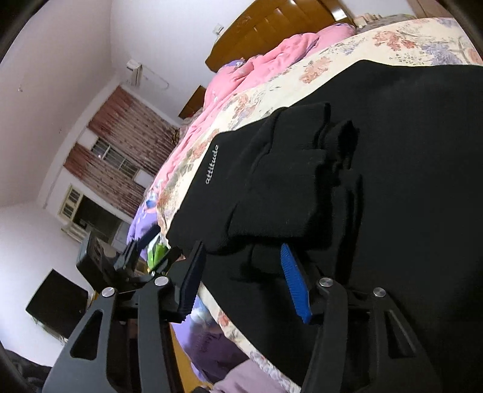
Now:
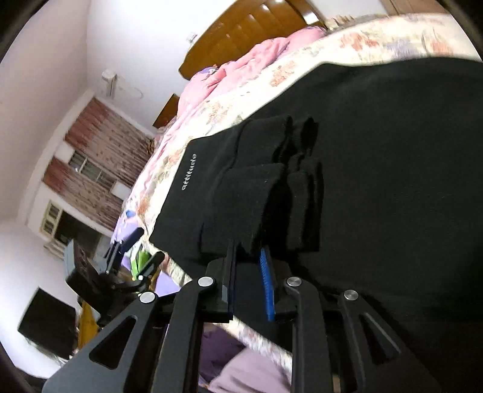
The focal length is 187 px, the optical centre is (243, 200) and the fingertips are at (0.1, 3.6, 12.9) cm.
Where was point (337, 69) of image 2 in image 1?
[378, 68]
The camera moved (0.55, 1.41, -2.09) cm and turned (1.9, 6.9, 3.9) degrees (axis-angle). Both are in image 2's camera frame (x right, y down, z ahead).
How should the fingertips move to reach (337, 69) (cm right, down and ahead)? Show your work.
In image 1: (378, 68)
Lens distortion: too large to triangulate
Depth by eye: about 15.8 cm
Right of the camera: about 11.1 cm
Down from the camera: about -15.3 cm
Offset = (right, down, depth) - fingertips = (11.1, -15.3, 15.8) - (0.1, 3.6, 12.9) = (11.0, -18.9, 2.9) cm
Would closing now pinch that exact spot? no
